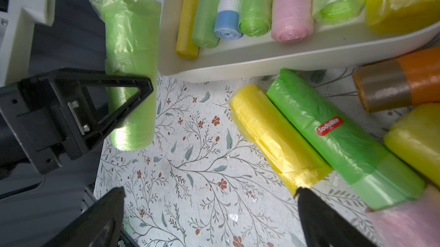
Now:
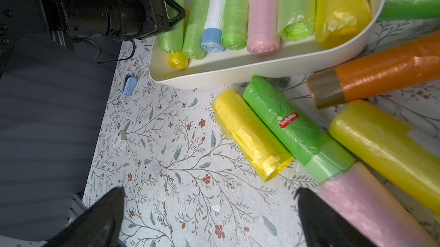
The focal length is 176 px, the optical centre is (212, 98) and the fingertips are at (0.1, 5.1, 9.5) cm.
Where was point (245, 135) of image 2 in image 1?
[272, 142]
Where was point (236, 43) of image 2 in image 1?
[257, 28]
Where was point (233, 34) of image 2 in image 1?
[254, 17]
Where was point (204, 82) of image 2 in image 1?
[217, 74]
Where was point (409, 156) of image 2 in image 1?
out of view
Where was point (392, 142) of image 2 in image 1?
out of view
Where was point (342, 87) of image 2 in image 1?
[409, 86]
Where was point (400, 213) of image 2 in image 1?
out of view
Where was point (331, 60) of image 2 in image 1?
[394, 50]
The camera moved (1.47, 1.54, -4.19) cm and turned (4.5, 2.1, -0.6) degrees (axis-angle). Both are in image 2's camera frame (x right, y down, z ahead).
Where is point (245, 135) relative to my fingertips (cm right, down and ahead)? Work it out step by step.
In image 1: (272, 142)
Lens distortion: small
Without the rotation = (272, 142) rotated by (-4.5, -2.1, 0.6) degrees = (266, 157)
Shift in y = 157 - 135 = 22 px
Pixels from centre = 157 - 98 = 59 px
Depth = (focal length · move down - pixels from centre · move ahead) / shift = (176 · 1.54 - 59 · (-4.19)) / 22 = (271.04 - (-247.21)) / 22 = 518.25 / 22 = 23.6 cm
Right of the camera ≈ 4.5 cm
Down from the camera ≈ 4.7 cm
Offset = (right, down, depth) - fingertips = (4.5, 4.7, 23.6) - (0.1, 5.1, 9.5) = (4.4, -0.4, 14.1) cm
Between the fingers? no
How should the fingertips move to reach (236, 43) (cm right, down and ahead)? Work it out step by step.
In image 1: (257, 28)
Lens distortion: small
Without the rotation = (257, 28) rotated by (-4.5, -2.1, 0.6) degrees = (250, 44)
Shift in x = 250 - 236 = 14 px
Pixels from centre = 250 - 212 = 38 px
Depth = (focal length · move right - pixels from centre · move ahead) / shift = (176 · 1.47 - 38 · (-4.19)) / 14 = (258.72 - (-159.22)) / 14 = 417.94 / 14 = 29.9 cm
Right of the camera ≈ 4.1 cm
Down from the camera ≈ -8.8 cm
Offset = (right, down, depth) - fingertips = (4.1, -8.8, 29.9) - (0.1, 5.1, 9.5) = (4.0, -13.9, 20.4) cm
Between the fingers? no
